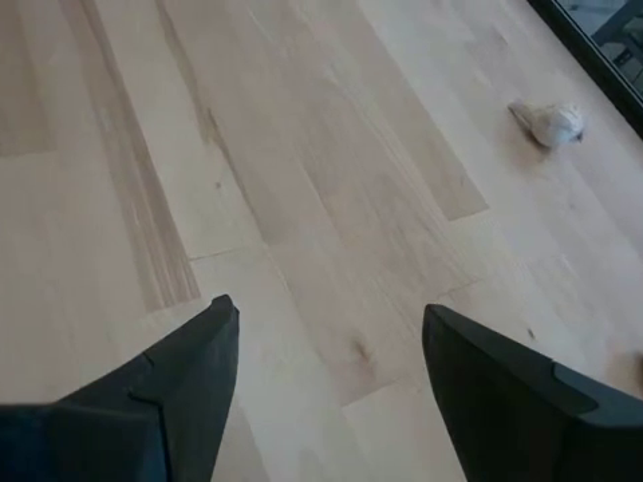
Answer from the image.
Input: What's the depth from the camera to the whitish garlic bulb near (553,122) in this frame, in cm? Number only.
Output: 38.0
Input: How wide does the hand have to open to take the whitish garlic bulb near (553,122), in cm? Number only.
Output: 3.4
